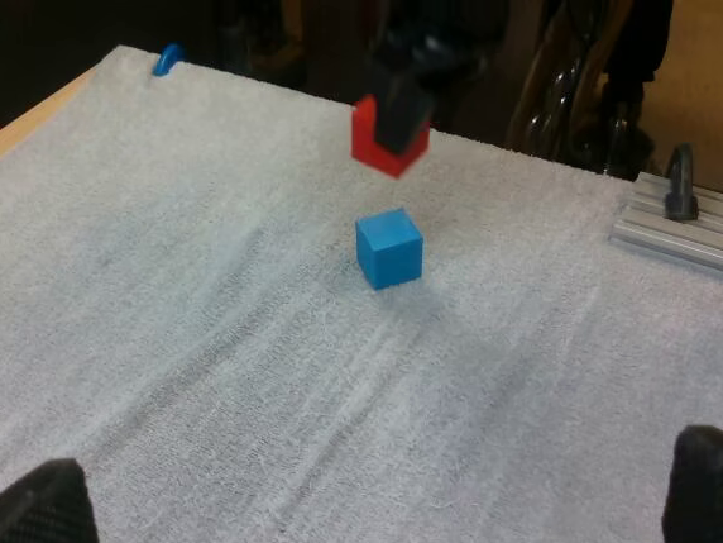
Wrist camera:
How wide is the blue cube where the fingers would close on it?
5.4 cm
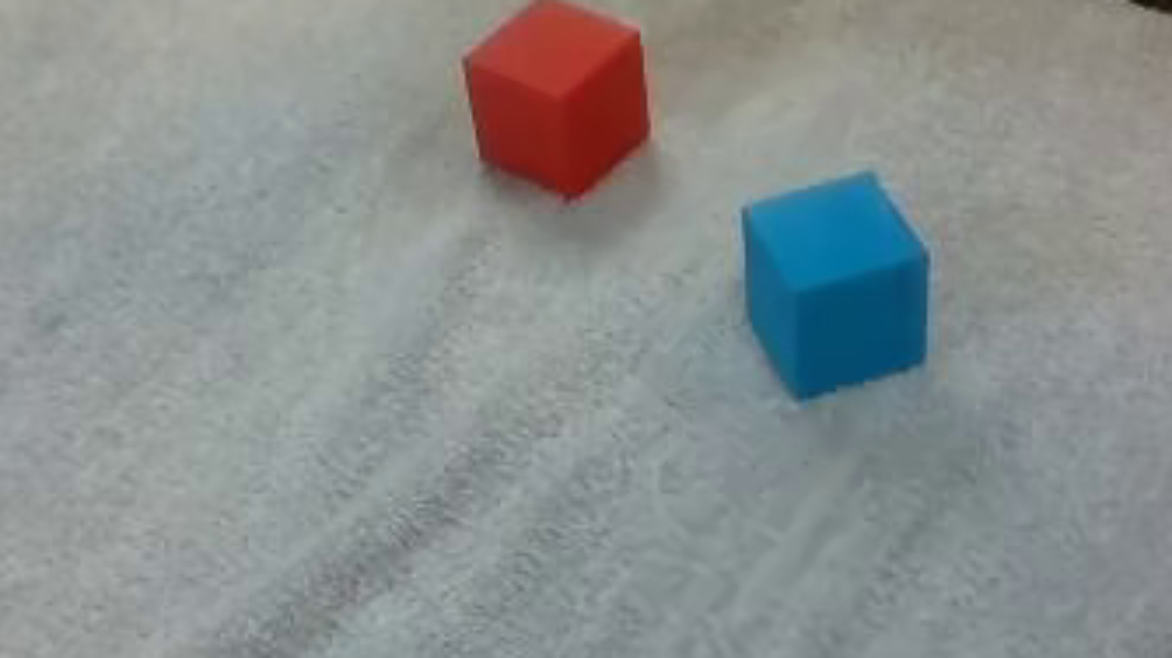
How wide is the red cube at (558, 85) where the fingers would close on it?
6.0 cm
